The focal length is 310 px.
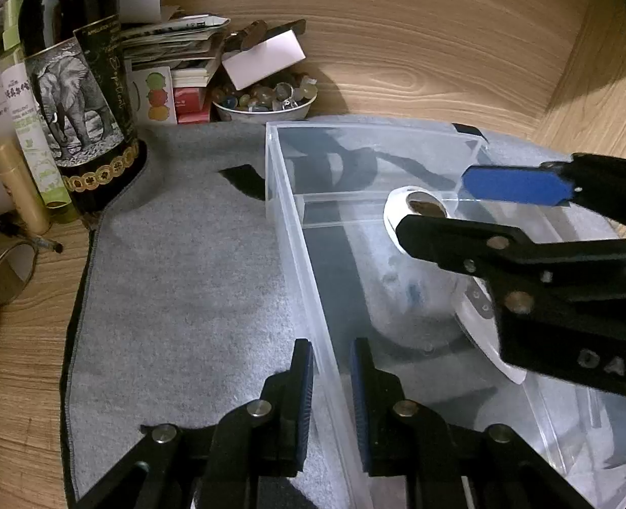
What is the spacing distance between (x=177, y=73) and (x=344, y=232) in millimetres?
191

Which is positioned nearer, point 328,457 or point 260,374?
point 328,457

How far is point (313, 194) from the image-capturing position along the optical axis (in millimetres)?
217

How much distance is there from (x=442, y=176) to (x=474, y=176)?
3.47 inches

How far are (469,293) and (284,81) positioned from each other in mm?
265

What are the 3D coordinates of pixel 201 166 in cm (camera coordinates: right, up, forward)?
(-9.4, 7.4, 24.5)

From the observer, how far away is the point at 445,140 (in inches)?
7.72

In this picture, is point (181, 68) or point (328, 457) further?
point (181, 68)

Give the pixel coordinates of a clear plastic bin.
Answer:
(282, 226)

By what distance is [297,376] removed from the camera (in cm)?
9.1

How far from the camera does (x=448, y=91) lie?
0.365 meters

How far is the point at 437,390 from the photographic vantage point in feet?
0.510

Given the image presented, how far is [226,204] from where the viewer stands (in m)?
0.226

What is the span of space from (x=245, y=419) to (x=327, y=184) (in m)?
0.170

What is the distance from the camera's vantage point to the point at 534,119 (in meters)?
0.401

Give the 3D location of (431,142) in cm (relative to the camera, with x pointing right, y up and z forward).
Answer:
(8.2, 7.9, 19.7)

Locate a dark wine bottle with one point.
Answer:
(74, 94)

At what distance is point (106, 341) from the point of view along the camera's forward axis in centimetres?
15.3

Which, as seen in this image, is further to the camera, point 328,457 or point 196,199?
point 196,199
